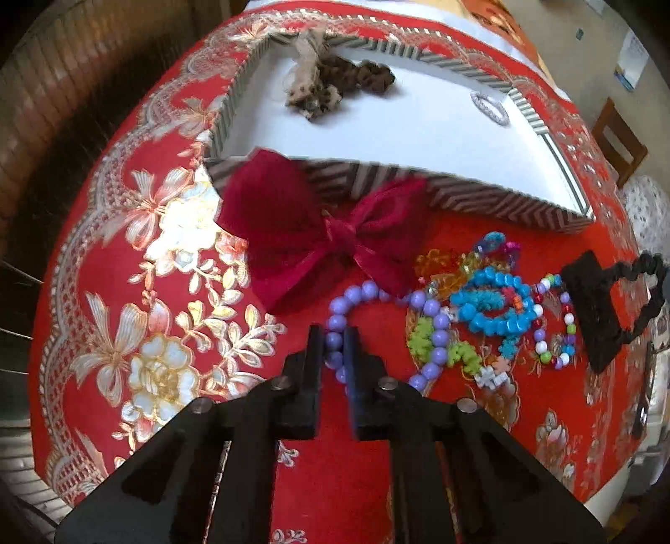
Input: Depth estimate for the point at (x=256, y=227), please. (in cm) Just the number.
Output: 11.8
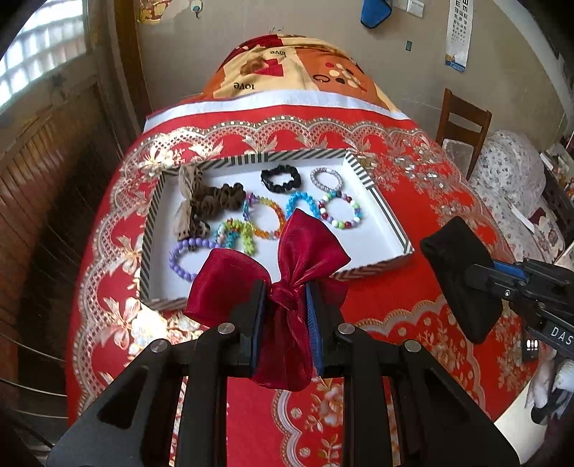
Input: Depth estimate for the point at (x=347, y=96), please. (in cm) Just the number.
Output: 46.4
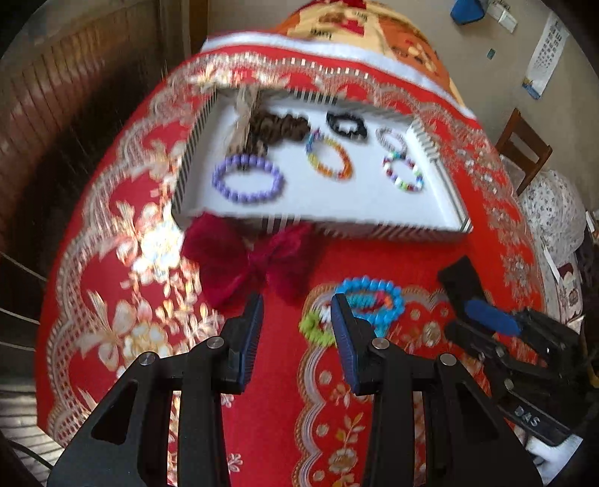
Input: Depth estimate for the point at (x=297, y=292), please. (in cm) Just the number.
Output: 19.7
